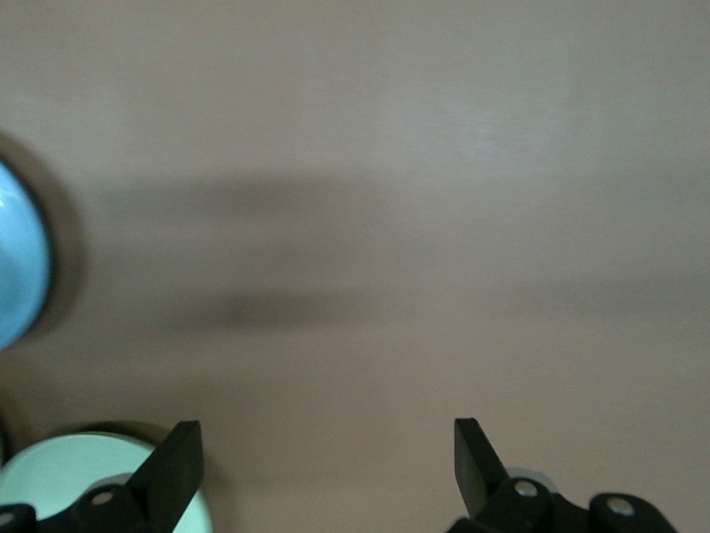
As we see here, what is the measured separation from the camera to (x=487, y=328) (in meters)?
0.37

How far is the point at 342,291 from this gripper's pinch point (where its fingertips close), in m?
0.20

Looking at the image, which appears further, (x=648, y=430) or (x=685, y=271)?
(x=648, y=430)

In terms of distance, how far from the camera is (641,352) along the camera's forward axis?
37.4cm

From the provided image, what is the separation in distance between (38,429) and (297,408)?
253mm

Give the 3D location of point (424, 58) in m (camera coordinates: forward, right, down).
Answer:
(0.318, 0.049, -0.156)

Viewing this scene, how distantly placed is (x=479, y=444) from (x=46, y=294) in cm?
39.6

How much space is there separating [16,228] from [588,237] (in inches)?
18.27

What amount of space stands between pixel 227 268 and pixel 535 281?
25.9 cm

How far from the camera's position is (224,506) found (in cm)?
42.6

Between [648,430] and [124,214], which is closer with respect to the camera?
[124,214]

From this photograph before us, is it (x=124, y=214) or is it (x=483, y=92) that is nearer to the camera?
(x=483, y=92)

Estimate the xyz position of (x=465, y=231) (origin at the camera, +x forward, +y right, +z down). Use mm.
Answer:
(350, 88, -30)

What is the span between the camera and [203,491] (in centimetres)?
42.2

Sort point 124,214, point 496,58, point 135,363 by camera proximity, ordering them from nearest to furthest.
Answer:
point 496,58 < point 124,214 < point 135,363

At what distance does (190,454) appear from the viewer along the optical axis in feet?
0.46

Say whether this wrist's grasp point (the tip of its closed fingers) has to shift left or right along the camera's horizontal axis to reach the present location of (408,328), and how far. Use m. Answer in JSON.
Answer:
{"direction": "right", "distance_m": 0.055}

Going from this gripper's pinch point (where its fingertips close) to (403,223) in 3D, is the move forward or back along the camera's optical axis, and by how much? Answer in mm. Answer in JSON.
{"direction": "forward", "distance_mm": 186}

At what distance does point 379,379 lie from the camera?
386 millimetres

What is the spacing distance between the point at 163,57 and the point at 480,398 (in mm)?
385

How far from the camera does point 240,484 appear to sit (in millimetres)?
419

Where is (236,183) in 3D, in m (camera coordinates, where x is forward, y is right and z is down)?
(0.344, -0.097, -0.068)

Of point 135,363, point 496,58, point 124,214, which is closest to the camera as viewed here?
point 496,58

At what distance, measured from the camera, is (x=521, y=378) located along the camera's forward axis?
1.254 ft

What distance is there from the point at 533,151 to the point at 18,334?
0.45 meters

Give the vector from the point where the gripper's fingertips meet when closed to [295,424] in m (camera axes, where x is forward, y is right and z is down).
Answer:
(0.236, -0.047, 0.086)

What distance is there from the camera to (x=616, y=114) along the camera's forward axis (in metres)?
0.32
